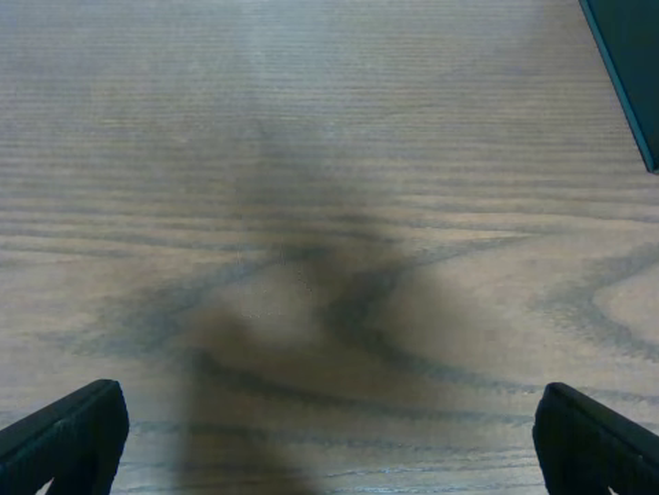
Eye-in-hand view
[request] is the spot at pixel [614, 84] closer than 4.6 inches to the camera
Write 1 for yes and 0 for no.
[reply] 0
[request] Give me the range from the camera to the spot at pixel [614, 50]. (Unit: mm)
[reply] About 265 millimetres
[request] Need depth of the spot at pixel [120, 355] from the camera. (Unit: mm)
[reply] About 193 millimetres
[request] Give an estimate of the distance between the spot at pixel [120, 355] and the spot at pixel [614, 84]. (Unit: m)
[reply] About 0.307 metres
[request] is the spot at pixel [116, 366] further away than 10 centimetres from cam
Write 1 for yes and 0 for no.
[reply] 1
